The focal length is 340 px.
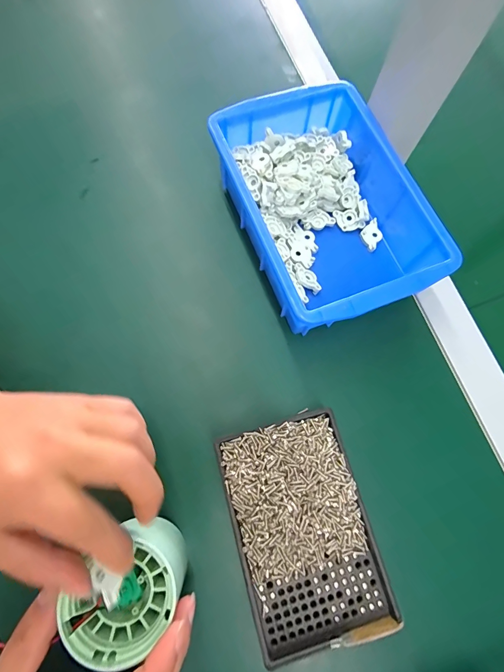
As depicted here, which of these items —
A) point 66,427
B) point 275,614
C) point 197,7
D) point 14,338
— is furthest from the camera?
point 197,7

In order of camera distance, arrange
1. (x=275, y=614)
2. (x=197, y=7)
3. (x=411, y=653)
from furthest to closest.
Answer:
(x=197, y=7), (x=411, y=653), (x=275, y=614)

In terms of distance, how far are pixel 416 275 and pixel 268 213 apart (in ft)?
0.433

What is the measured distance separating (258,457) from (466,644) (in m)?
0.204

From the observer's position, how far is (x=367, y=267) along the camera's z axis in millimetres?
306

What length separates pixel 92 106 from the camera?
357 mm

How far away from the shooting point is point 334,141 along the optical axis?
32.2 cm

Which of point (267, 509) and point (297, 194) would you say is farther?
point (297, 194)

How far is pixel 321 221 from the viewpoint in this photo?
0.309m

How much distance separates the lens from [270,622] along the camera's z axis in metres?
0.215

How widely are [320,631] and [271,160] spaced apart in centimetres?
35.2

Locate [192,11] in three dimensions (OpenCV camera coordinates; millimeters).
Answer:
(-74, -399, 413)

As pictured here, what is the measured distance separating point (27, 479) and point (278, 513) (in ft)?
0.483

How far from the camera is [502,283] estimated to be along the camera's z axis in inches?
28.17

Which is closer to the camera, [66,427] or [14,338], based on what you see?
[66,427]

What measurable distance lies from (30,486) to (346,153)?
350 millimetres

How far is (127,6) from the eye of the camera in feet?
1.317

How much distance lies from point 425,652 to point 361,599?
0.251ft

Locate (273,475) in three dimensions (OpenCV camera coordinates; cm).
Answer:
(1.5, 9.4, 22.7)

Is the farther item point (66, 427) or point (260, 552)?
point (260, 552)

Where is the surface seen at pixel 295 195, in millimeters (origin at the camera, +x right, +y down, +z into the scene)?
(37, -122, 293)

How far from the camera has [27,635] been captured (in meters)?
0.178

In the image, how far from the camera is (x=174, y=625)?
18.1 cm
